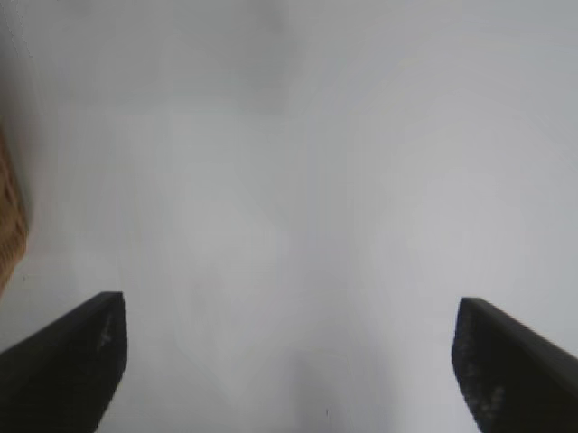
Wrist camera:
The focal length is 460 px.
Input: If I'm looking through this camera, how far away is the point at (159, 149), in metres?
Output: Roughly 0.278m
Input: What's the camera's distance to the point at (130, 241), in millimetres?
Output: Roughly 298mm
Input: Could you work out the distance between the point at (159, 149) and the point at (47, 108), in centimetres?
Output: Roughly 6.7cm
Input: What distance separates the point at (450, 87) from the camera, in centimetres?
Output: Roughly 26.9cm
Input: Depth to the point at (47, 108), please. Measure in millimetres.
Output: Roughly 272mm
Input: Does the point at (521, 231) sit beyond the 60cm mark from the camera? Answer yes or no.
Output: No
